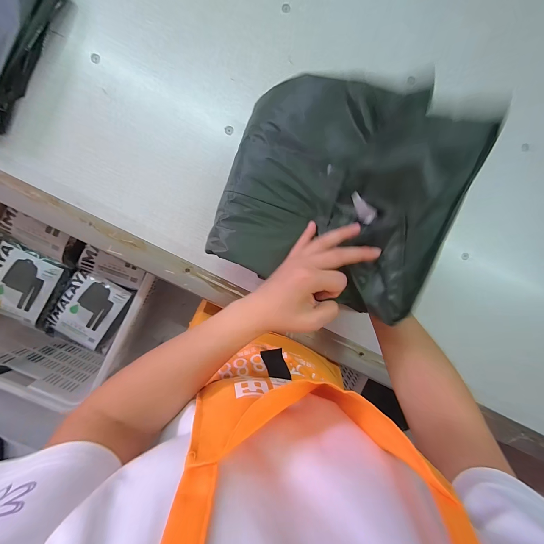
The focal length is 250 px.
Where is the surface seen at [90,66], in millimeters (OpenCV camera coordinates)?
(-298, -336, 415)

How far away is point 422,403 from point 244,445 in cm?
21.5

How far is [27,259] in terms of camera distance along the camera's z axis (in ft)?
2.834

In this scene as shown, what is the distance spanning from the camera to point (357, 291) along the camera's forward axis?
0.938 feet

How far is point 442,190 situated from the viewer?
0.781ft

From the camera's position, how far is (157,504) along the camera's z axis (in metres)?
0.151

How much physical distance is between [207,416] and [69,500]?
9.9cm

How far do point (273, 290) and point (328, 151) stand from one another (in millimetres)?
174

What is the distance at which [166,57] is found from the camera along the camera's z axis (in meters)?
0.421

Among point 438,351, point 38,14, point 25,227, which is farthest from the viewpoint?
point 25,227

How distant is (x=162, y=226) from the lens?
44.7 centimetres

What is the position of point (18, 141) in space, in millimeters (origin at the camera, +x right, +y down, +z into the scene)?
(-422, -217, 422)

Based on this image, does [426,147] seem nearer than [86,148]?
Yes

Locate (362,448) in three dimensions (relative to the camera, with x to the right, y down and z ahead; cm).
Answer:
(7.3, 14.2, 20.5)

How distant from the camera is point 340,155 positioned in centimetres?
28.9

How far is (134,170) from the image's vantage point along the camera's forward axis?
0.438m

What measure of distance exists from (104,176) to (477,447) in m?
0.628

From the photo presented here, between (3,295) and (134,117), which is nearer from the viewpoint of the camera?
(134,117)

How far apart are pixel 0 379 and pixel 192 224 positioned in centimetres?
101.4

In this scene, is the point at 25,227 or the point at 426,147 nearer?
the point at 426,147

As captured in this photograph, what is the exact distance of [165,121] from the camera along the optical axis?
43.1cm

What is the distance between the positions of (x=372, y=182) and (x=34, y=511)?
37.5 centimetres

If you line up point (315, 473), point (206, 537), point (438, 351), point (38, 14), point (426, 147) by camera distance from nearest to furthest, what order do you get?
point (206, 537)
point (315, 473)
point (426, 147)
point (438, 351)
point (38, 14)
